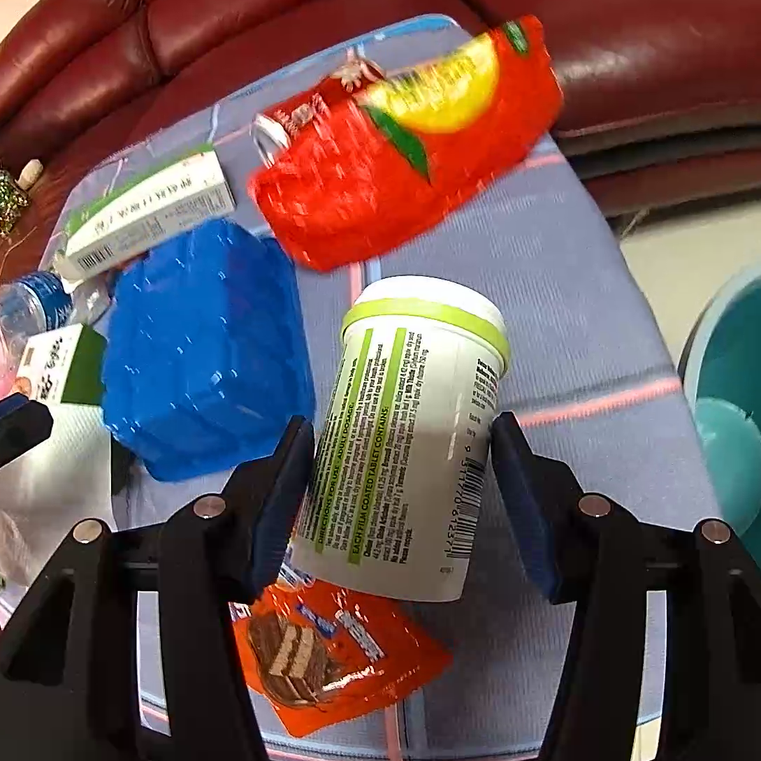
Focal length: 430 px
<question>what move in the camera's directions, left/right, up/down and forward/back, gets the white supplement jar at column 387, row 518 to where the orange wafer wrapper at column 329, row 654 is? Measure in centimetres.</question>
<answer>Left 2.6 cm, down 9.0 cm, forward 4.1 cm.</answer>
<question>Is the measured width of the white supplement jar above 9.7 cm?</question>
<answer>No.</answer>
